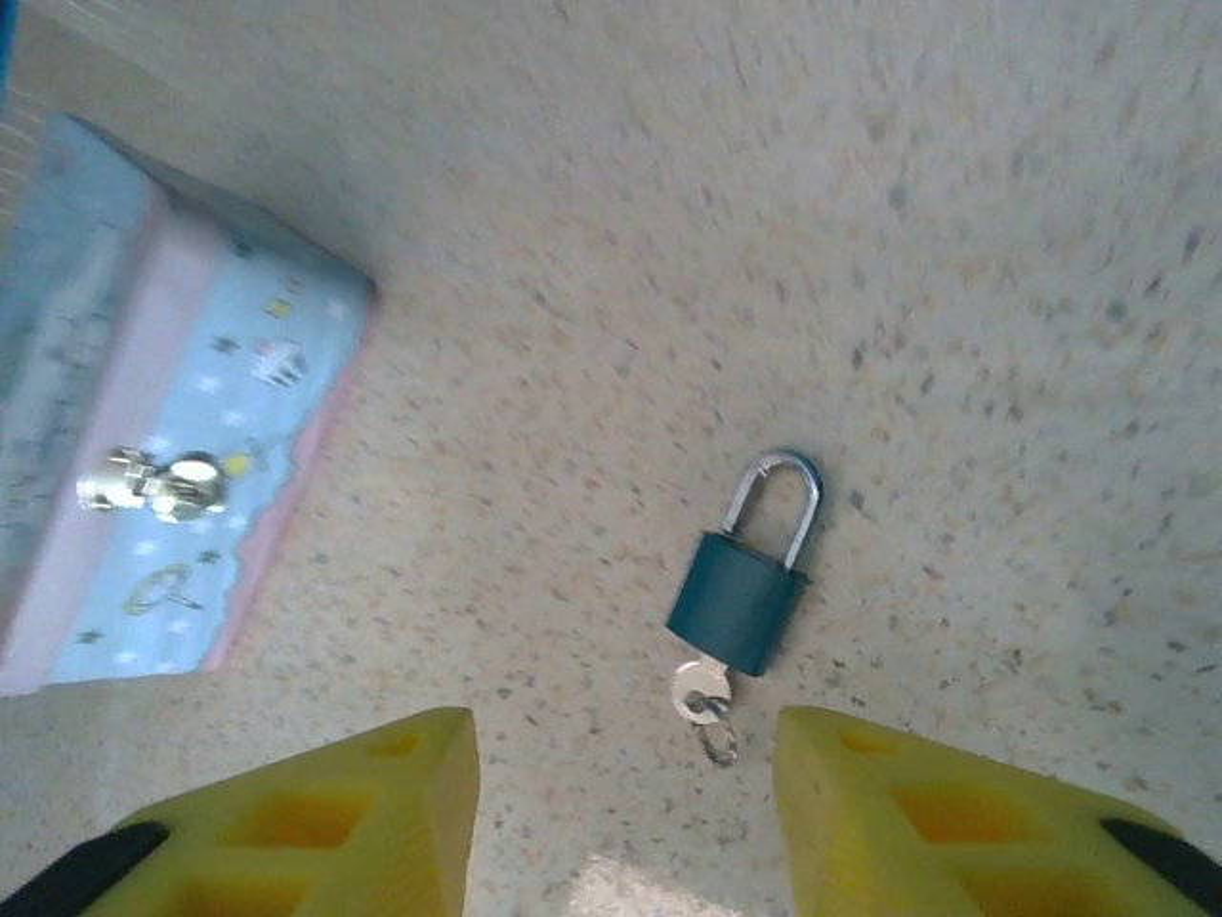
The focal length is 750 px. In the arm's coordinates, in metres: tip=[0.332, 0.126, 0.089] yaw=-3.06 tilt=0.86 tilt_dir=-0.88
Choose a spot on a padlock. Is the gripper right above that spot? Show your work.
Padlock: pixel (739, 597)
Spot straight below the gripper: (832, 696)
Offset right in the image ≈ -0.015 m
Offset up in the image ≈ 0.020 m
Image right, in the arm's axes = (cos(yaw), sin(yaw)) = (cos(-3.06), sin(-3.06)) = (-0.997, -0.082)
Image up, in the arm's axes = (-sin(yaw), cos(yaw)) = (0.082, -0.997)
Move = offset right × image right + offset up × image up = -0.015 × (-0.997, -0.082) + 0.020 × (0.082, -0.997) = (0.017, -0.019) m
Target = tip + move = (0.332, 0.126) + (0.017, -0.019) = (0.349, 0.107) m
Length of the move = √(0.017² + (-0.019)²) = 0.025 m
Lined up (within 0.02 m)? 0.025 ≥ 0.02, so no
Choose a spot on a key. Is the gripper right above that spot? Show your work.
Key: pixel (699, 692)
Spot straight below the gripper: (832, 696)
Offset right in the image ≈ -0.031 m
Offset up in the image ≈ 0.000 m
Image right, in the arm's axes = (cos(yaw), sin(yaw)) = (cos(-3.06), sin(-3.06)) = (-0.997, -0.082)
Image up, in the arm's axes = (-sin(yaw), cos(yaw)) = (0.082, -0.997)
Move = offset right × image right + offset up × image up = -0.031 × (-0.997, -0.082) + 0.000 × (0.082, -0.997) = (0.031, 0.003) m
Target = tip + move = (0.332, 0.126) + (0.031, 0.003) = (0.363, 0.129) m
Length of the move = √(0.031² + 0.003²) = 0.031 m
Lined up (within 0.02 m)? 0.031 ≥ 0.02, so no
